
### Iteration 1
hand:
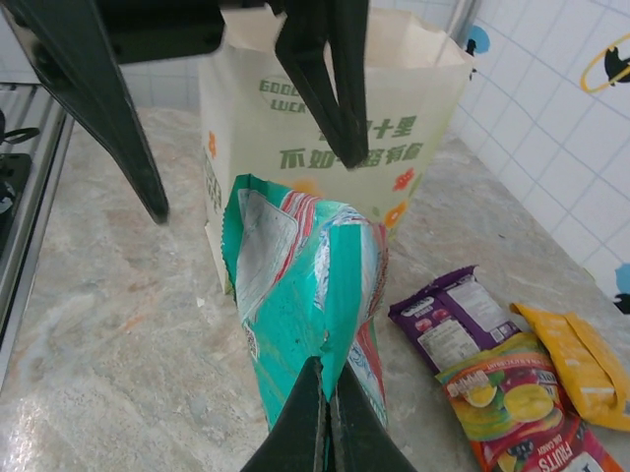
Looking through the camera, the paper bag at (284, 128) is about 280 mm away.
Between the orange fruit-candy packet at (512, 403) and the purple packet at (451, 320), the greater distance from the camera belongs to the purple packet.
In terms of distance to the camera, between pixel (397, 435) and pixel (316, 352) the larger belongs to pixel (397, 435).
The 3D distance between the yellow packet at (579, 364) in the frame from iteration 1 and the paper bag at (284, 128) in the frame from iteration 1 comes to 363 mm.

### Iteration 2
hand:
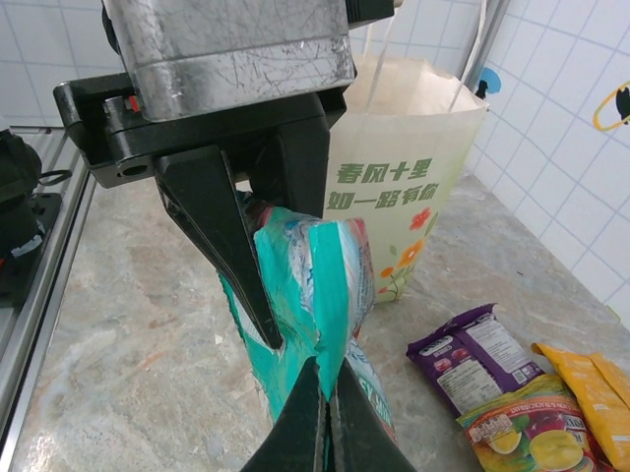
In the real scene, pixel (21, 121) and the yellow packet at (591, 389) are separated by 910 mm, point to point.

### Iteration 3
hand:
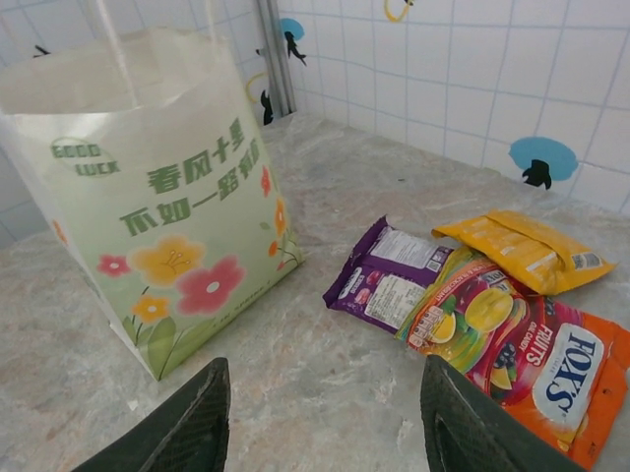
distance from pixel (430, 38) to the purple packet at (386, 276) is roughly 382 mm
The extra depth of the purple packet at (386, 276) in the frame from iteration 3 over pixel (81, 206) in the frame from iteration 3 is 145 mm.
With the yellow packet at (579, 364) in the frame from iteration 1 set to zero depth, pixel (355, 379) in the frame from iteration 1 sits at -297 mm.
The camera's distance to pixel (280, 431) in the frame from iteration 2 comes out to 61 mm.
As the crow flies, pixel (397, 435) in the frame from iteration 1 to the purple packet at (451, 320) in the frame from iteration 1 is 133 mm.
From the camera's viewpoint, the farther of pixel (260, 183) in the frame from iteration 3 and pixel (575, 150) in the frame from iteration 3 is pixel (575, 150) in the frame from iteration 3.
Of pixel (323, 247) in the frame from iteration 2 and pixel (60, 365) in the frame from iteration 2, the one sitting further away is pixel (60, 365) in the frame from iteration 2.
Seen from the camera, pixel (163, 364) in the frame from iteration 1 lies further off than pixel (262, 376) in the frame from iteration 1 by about 215 mm.
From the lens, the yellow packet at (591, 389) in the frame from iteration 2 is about 374 mm away.
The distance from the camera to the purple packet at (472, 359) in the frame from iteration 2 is 406 mm.
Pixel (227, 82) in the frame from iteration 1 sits 267 mm from the camera.
